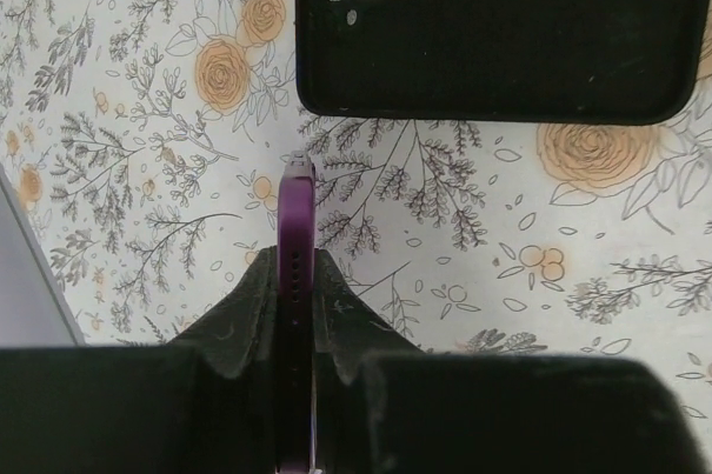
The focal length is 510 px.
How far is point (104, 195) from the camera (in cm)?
35.1
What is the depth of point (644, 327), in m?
0.186
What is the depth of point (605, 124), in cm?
17.4
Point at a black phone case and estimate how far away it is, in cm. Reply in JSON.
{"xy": [505, 14], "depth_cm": 19.0}
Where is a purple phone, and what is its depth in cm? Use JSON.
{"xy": [295, 252], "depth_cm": 10.4}
